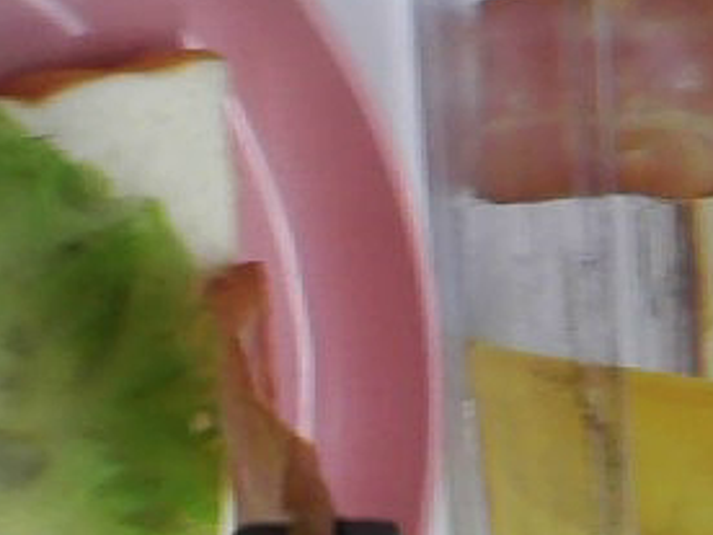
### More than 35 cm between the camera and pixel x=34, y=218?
Nope.

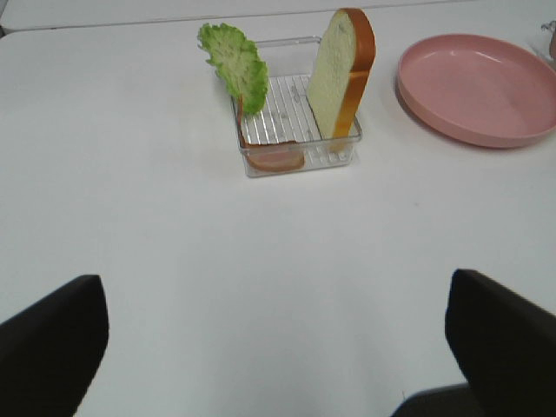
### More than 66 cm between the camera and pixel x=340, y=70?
Nope.

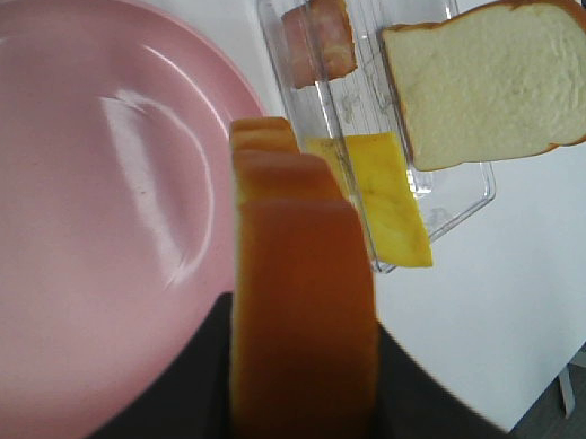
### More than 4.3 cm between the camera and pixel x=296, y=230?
Yep.

